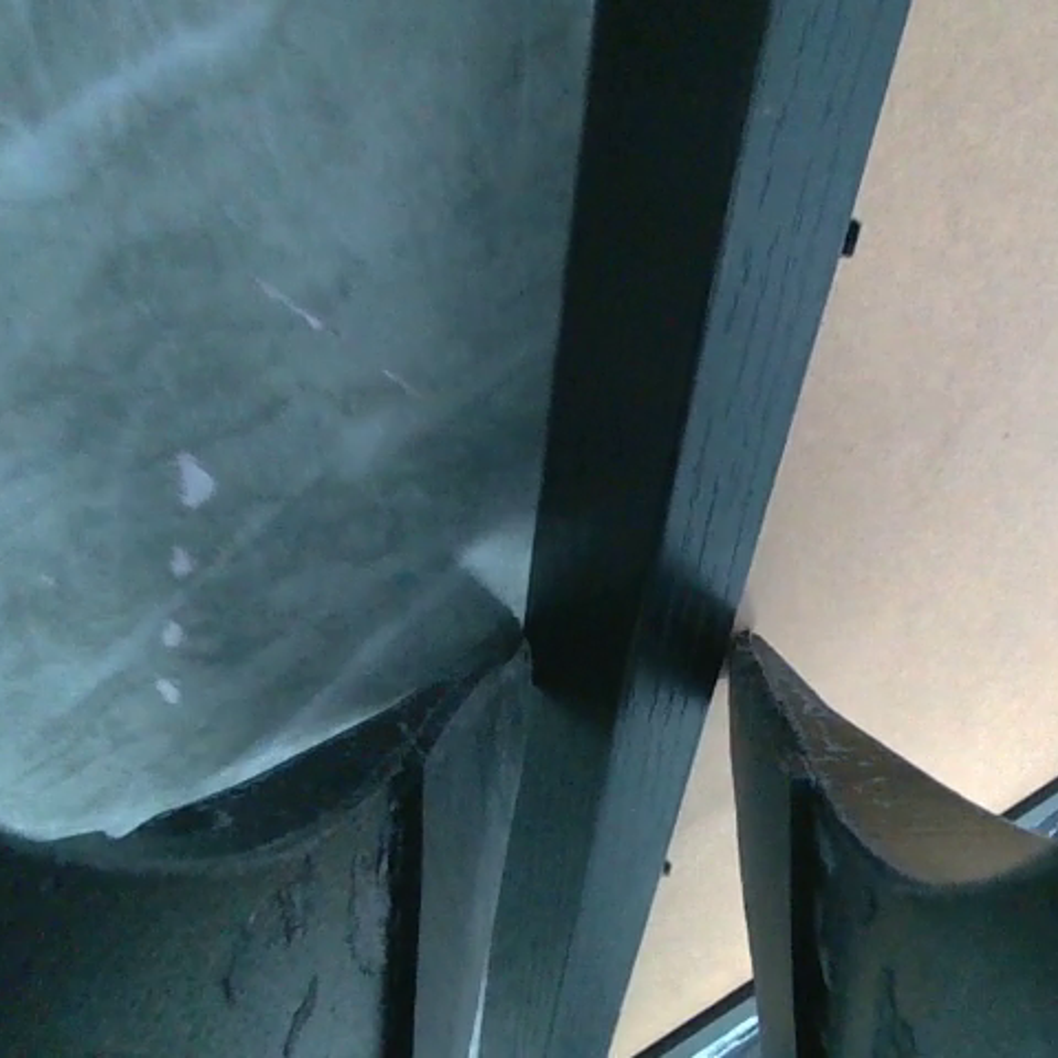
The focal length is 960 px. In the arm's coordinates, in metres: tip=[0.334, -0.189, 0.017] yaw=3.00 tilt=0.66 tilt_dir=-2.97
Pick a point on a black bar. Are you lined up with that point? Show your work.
Black bar: pixel (735, 82)
Spot straight below the gripper: (619, 646)
Error right in the picture: about 0.011 m
Error up in the picture: about 0.082 m
Picture right, in the arm's axes = (cos(yaw), sin(yaw)) = (cos(3.00), sin(3.00)) = (-0.990, 0.141)
Picture up, in the arm's axes = (-sin(yaw), cos(yaw)) = (-0.141, -0.990)
Move = error right * picture right + error up * picture up = 0.011 * (-0.990, 0.141) + 0.082 * (-0.141, -0.990) = (-0.022, -0.080) m
New position = tip + move = (0.334, -0.189) + (-0.022, -0.080) = (0.312, -0.269) m
Distance to move = sqrt((-0.022)^2 + (-0.080)^2) = 0.083 m
Lined up (within 0.02 m)? 0.083 >= 0.02, so no
